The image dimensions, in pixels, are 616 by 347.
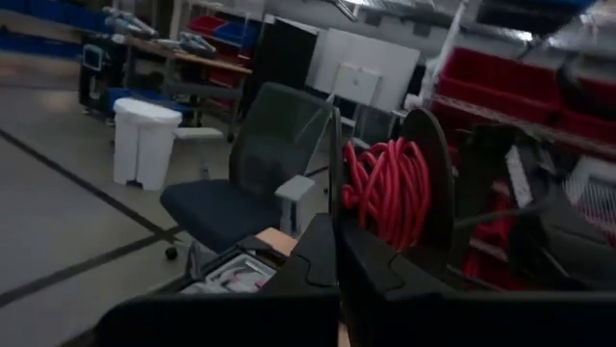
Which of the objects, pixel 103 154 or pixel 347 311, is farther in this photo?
pixel 103 154

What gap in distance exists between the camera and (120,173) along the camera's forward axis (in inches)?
91.58

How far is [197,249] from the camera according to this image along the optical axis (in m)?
0.59

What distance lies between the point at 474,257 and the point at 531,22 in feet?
4.16

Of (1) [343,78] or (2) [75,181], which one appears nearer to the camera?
(2) [75,181]

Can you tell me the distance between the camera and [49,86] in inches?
157.72

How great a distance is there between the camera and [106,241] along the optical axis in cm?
172.2

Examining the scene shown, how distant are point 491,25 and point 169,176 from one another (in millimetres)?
2491

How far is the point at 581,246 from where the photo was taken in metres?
0.27

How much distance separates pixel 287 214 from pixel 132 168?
1.60 meters

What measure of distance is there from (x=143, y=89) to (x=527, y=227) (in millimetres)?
3736

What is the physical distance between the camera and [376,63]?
4.42 m

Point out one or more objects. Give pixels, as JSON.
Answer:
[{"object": "red cord", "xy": [386, 188]}]

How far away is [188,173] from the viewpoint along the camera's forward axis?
2.70m

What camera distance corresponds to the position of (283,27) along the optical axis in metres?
4.17

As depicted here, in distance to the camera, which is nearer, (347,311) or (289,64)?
(347,311)

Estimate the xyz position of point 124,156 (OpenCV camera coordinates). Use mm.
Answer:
(-1362, -143, 2273)

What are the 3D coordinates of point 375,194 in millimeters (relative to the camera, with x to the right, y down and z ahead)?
(24, 7, 116)
